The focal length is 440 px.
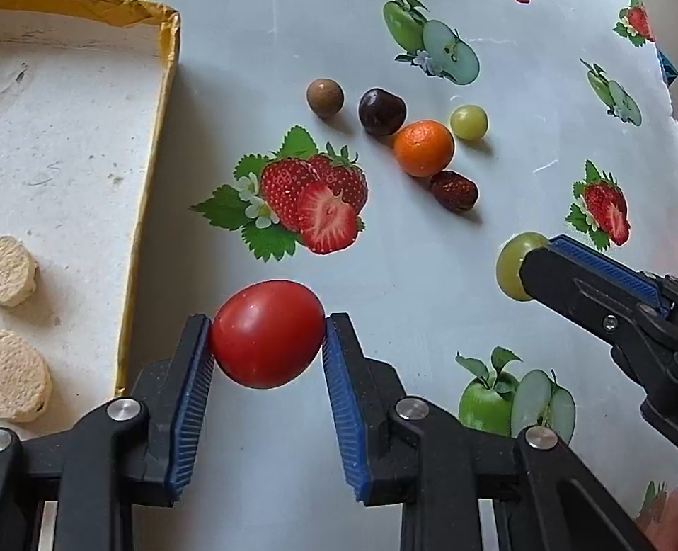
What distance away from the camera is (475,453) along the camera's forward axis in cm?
8.0

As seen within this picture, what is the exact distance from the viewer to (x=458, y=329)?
234 mm

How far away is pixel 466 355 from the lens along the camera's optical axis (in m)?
0.230

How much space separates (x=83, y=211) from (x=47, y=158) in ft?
0.120

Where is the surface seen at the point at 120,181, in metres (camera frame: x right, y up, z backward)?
(-0.104, 0.043, -0.185)

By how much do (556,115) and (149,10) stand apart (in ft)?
1.080

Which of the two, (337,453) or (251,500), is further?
(337,453)

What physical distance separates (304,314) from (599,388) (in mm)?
246

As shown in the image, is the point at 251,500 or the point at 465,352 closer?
the point at 251,500

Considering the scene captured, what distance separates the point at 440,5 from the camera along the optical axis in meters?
0.311

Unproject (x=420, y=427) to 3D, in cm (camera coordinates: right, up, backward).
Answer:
(1.7, -3.0, -8.2)

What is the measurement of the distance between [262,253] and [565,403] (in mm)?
207

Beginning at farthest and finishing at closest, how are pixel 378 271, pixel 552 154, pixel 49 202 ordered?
1. pixel 552 154
2. pixel 378 271
3. pixel 49 202

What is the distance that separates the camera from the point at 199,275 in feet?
0.633

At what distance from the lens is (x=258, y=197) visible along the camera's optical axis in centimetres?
21.5

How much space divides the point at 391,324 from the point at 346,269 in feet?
0.119

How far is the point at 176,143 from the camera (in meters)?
0.205

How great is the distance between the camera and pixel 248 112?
0.226m

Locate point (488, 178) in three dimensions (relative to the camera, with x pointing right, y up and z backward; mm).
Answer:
(103, 62, -279)

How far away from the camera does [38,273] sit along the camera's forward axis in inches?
6.30

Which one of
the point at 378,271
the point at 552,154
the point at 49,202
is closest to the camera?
the point at 49,202

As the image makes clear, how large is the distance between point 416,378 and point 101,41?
0.826 feet

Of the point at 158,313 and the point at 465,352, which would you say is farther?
the point at 465,352
